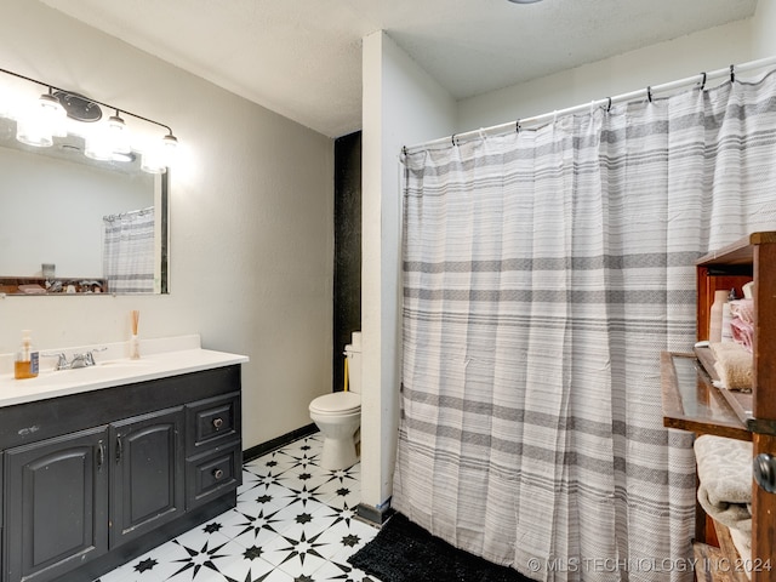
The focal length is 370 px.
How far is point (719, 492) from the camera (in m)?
0.61
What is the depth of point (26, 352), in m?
1.56
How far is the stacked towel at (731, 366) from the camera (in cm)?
64.6
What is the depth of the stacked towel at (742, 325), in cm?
80.9
